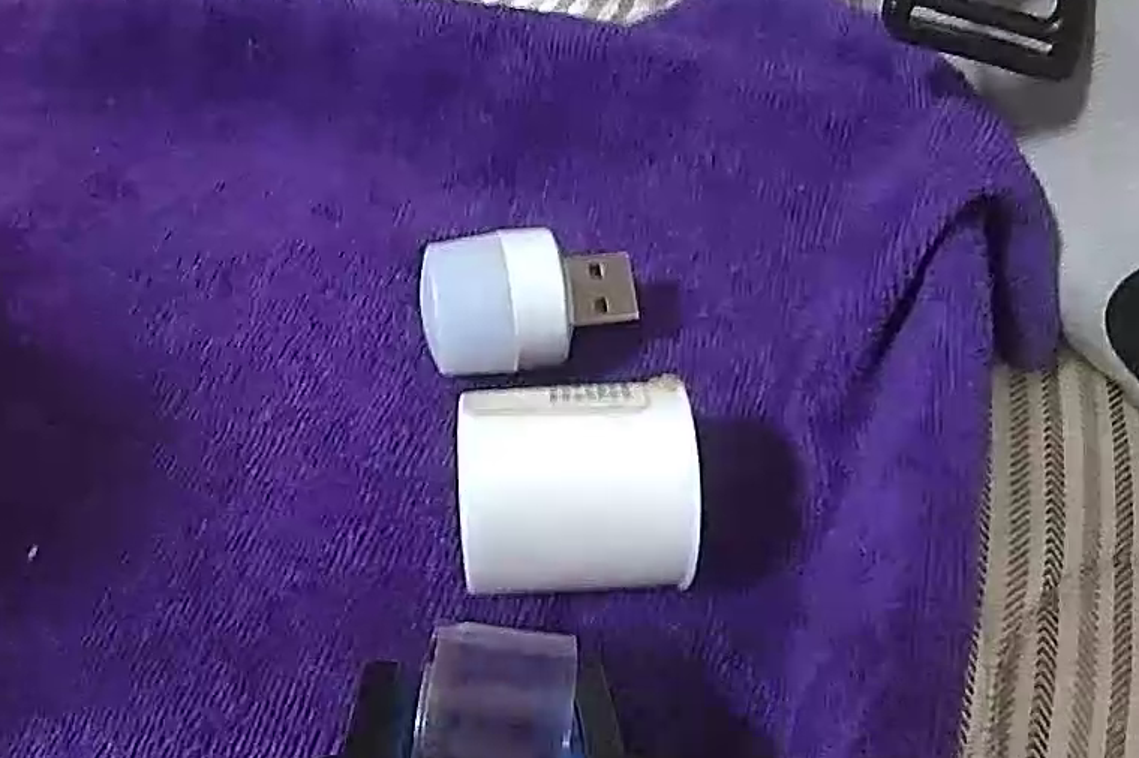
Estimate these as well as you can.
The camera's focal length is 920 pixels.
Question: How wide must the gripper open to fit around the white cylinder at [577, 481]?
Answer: Approximately 3.1 centimetres

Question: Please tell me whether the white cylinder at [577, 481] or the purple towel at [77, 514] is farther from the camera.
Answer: The purple towel

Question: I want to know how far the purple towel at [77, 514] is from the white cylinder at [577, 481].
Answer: Approximately 8.8 centimetres

